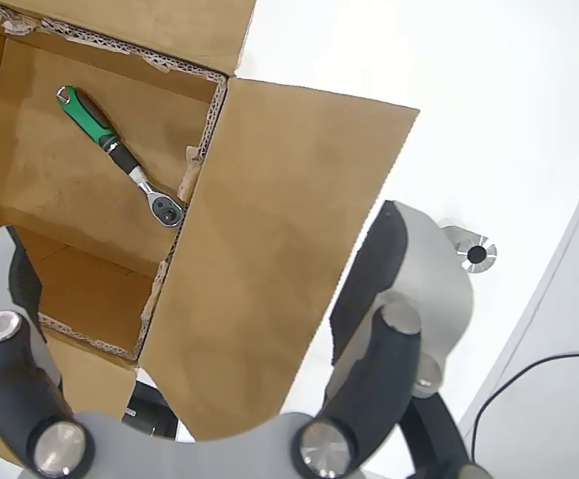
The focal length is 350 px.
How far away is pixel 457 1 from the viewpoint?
1.219 ft

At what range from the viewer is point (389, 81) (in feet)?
1.271

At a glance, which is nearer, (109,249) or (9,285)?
(9,285)

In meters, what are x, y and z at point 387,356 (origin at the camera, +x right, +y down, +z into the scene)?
(0.018, 0.023, 0.077)

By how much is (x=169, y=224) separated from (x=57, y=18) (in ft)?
0.760

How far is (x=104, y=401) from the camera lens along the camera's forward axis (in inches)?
10.99

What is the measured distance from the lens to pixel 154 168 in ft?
1.242

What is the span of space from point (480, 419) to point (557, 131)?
1.078 meters

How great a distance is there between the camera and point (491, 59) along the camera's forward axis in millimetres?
390

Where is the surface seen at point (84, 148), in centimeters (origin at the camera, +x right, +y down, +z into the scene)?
(-23.6, -9.9, 36.7)

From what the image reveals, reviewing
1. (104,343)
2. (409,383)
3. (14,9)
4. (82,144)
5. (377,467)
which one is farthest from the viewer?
(377,467)

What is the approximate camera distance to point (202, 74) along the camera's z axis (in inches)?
9.05

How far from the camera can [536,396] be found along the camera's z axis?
1241 mm

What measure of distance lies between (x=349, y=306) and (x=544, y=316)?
4.303 ft

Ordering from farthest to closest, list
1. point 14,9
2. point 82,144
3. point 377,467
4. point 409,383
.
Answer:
1. point 377,467
2. point 82,144
3. point 14,9
4. point 409,383

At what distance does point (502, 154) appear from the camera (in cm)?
41.7

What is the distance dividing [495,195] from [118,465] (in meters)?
0.454

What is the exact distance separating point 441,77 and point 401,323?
387 mm

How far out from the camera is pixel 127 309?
1.107 feet

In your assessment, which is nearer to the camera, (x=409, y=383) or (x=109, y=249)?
(x=409, y=383)

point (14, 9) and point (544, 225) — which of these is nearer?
point (14, 9)

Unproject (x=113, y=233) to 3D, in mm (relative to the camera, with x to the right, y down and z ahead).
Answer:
(-207, 0, 395)

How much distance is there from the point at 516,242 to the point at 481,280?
0.183 feet
